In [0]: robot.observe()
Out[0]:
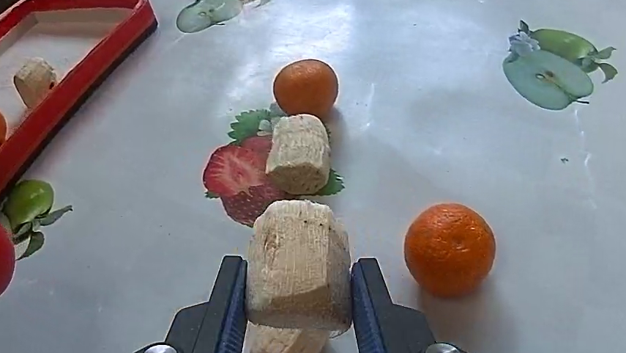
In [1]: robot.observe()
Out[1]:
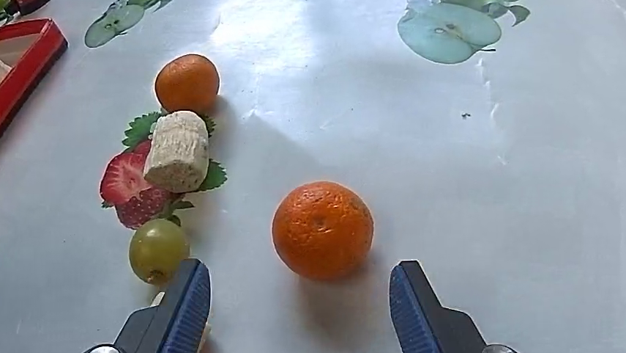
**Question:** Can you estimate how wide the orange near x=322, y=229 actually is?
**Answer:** about 0.036 meters

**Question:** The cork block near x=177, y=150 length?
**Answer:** about 0.040 meters

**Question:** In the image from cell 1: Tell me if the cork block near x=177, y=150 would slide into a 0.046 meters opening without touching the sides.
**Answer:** yes

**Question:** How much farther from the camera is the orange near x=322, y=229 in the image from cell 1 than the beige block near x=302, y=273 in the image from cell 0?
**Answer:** 0.043 meters

